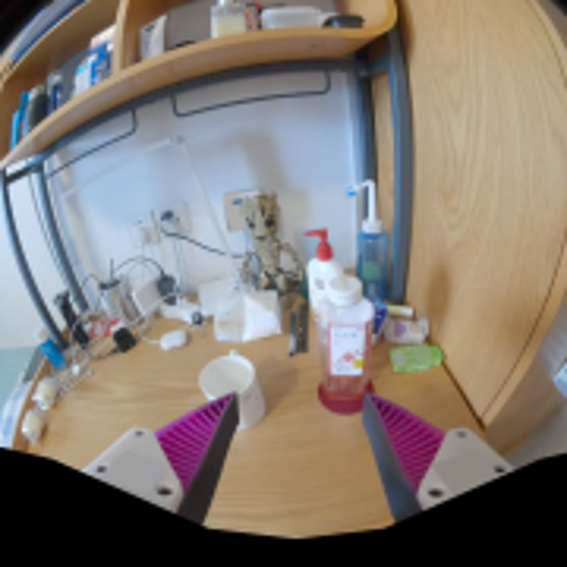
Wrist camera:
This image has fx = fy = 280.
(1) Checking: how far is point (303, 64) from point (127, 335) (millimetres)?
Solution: about 649 mm
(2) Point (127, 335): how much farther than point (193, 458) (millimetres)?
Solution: about 451 mm
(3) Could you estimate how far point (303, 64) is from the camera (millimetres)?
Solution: about 366 mm
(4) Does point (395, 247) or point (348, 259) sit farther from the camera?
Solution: point (348, 259)
